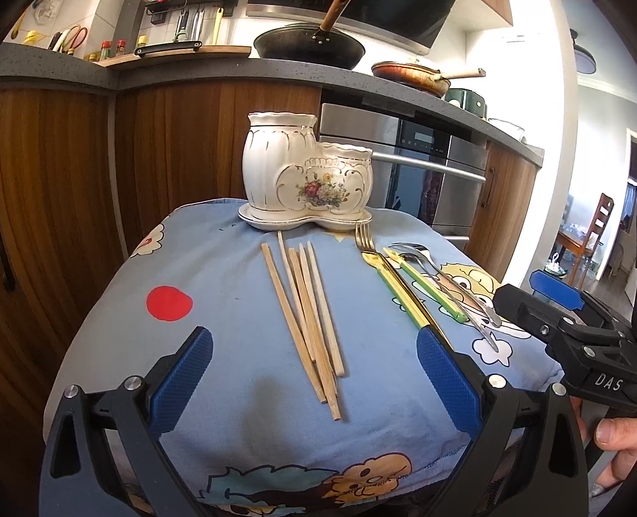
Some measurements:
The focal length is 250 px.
What is the depth value of the black wok at <309, 43>? Answer: I'd say 0.514 m.
Checking: how far is the gold fork at <381, 265> from my camera right now? Answer: About 0.268 m from the camera.
Please tell me whether the spot at <510, 166> or the white ceramic two-cup utensil holder at <305, 187> is farther from the camera. Answer: The spot at <510, 166> is further.
